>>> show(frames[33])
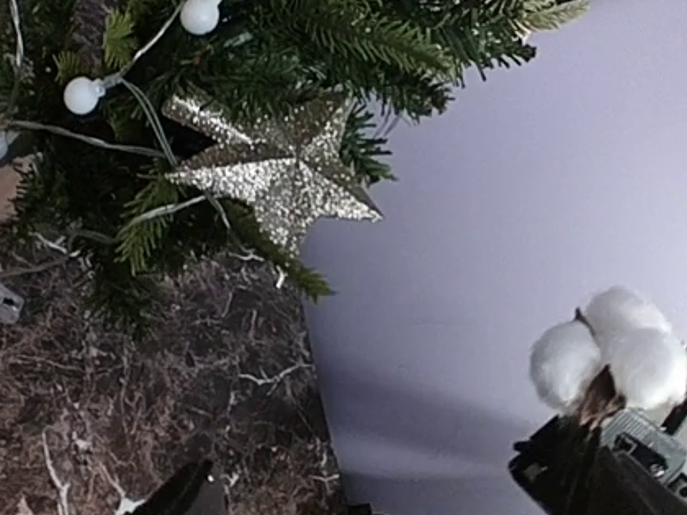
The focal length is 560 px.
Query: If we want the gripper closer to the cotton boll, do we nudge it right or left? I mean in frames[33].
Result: right
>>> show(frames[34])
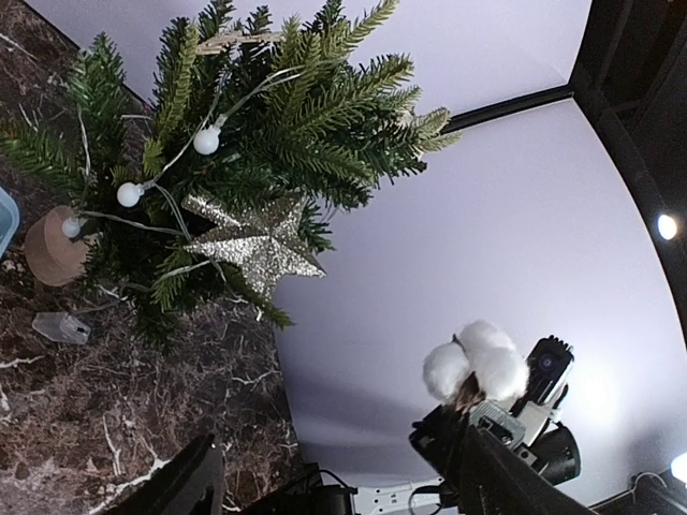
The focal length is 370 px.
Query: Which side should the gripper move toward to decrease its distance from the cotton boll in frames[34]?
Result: right
